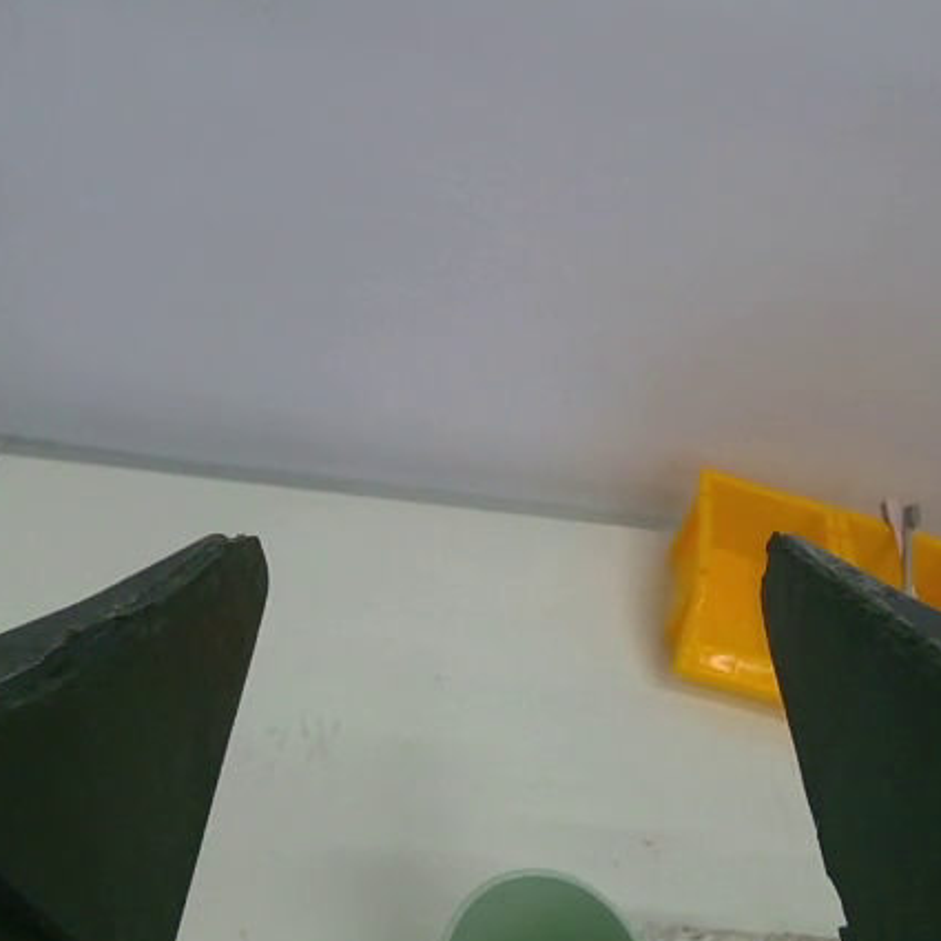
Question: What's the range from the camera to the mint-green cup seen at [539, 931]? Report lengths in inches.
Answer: about 14.8 inches

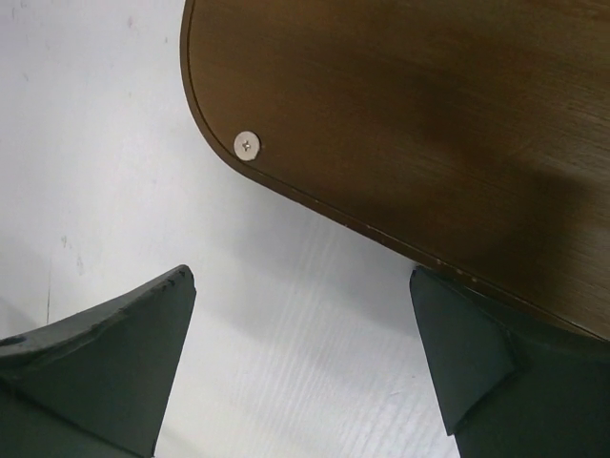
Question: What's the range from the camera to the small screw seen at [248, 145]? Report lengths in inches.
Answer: about 6.2 inches

